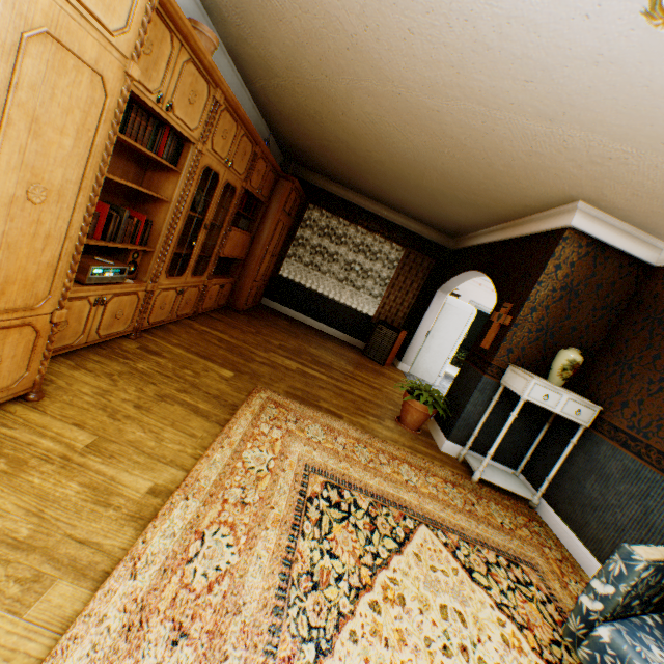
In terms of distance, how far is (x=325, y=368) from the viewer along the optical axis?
5332mm

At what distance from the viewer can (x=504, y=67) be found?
2.25 meters

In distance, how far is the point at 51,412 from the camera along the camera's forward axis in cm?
204

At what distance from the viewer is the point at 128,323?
3.24m

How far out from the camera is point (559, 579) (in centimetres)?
266

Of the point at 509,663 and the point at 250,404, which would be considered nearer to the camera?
the point at 509,663

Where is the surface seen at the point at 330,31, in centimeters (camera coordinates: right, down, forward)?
(-1, -243, 268)

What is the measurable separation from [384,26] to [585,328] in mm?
3684

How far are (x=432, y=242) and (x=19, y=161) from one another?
7377 millimetres

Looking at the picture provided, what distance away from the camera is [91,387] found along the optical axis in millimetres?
2426

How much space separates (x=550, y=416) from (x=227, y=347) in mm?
4103

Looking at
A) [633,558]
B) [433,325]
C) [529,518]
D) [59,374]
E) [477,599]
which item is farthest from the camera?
[433,325]

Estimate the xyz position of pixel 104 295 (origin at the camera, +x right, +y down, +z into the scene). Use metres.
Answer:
(-1.87, -0.30, 2.72)

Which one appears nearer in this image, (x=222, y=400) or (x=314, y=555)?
(x=314, y=555)

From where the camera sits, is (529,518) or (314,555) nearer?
(314,555)

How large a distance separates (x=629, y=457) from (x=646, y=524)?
1.88ft

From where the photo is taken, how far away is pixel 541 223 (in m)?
4.17

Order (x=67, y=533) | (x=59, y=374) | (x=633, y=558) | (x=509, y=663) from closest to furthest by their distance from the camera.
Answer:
(x=67, y=533) → (x=633, y=558) → (x=509, y=663) → (x=59, y=374)

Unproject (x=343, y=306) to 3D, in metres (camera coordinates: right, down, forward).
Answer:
(0.29, -0.61, 8.02)

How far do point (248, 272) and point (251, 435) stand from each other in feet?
13.0

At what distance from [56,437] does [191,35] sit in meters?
2.76

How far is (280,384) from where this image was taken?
397 centimetres

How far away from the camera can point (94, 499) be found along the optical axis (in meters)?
1.64
